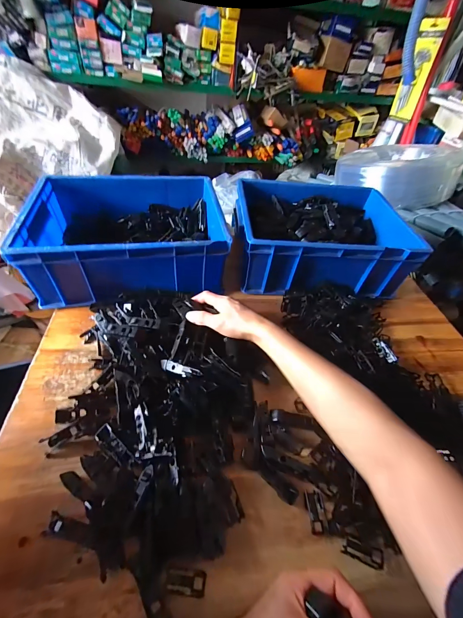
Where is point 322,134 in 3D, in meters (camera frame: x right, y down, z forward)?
(0.608, -1.174, 1.846)

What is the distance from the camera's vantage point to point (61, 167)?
1.19 metres

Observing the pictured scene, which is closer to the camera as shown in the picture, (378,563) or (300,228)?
(378,563)

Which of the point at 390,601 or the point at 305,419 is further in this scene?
the point at 305,419

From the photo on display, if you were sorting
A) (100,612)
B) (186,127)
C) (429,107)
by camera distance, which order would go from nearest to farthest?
(100,612) < (429,107) < (186,127)

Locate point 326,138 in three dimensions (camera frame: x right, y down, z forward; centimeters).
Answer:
(62.4, -112.9, 181.2)

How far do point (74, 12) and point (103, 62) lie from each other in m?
0.18

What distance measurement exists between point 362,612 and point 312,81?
209.0 cm

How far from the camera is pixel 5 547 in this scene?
264 mm

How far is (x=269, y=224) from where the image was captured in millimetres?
601

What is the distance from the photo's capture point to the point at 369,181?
90.1 cm

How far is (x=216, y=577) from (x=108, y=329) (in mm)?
313

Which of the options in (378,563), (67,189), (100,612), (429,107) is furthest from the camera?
(429,107)

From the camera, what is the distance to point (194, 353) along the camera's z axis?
394mm

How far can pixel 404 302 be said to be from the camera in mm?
587

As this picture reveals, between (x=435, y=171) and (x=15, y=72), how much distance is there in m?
1.72

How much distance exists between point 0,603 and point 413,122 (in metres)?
1.45

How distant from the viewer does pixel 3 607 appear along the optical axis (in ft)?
0.78

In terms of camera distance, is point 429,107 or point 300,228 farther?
point 429,107

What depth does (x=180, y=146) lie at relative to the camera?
165.8cm

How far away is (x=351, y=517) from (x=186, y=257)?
41.6 cm

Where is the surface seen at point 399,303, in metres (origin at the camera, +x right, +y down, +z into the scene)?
(0.360, -0.012, 0.588)

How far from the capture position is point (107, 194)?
577 mm
